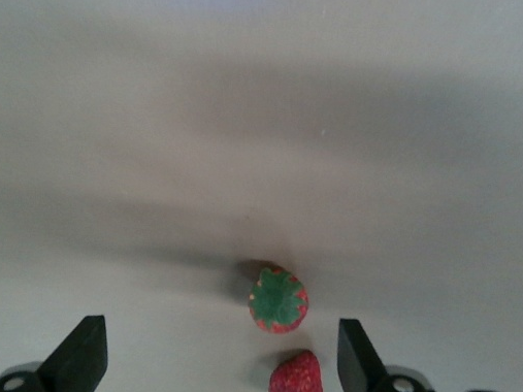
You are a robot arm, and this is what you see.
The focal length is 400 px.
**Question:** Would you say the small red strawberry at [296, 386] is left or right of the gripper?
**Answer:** Right

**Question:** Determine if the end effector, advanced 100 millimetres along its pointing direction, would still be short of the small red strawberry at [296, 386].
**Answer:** No

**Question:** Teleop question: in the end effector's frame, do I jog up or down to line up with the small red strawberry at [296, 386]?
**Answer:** Down

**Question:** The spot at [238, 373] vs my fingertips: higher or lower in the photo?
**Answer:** Lower

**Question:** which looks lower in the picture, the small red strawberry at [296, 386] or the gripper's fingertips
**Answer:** The small red strawberry at [296, 386]

